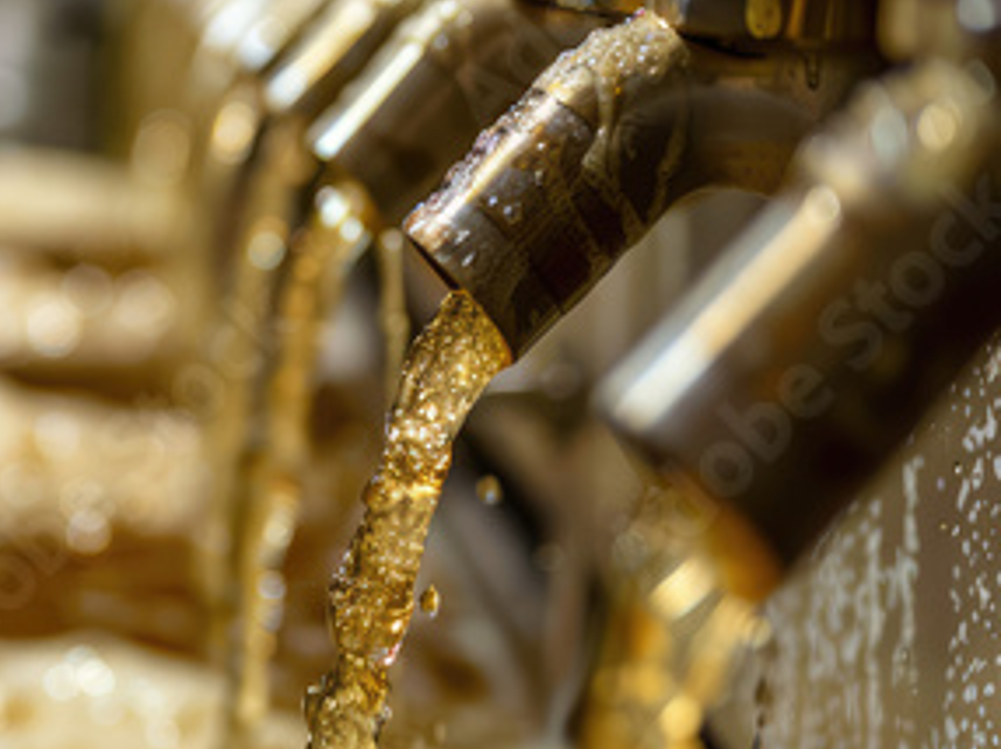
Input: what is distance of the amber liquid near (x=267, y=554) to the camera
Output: The distance from the camera to the amber liquid near (x=267, y=554) is 94.7 centimetres.
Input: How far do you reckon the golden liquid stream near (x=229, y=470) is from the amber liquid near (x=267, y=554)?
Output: A string stretched from the golden liquid stream near (x=229, y=470) to the amber liquid near (x=267, y=554) would measure 9.2 centimetres.
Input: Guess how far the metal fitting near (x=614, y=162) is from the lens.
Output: The metal fitting near (x=614, y=162) sits 57.5 centimetres from the camera.
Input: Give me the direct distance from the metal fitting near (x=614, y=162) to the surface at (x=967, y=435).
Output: In the real scene, the metal fitting near (x=614, y=162) and the surface at (x=967, y=435) are separated by 12.6 centimetres, point to point.
